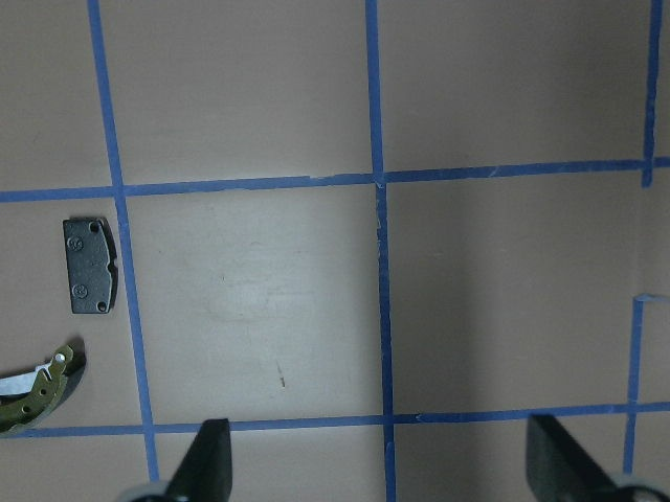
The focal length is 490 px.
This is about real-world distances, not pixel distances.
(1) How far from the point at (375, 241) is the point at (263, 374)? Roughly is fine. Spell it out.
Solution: Seventeen centimetres
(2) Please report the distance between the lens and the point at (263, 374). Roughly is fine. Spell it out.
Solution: Forty-eight centimetres
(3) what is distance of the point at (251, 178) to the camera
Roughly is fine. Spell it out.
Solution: Forty-four centimetres
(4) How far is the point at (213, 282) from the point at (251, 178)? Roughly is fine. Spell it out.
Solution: Eleven centimetres
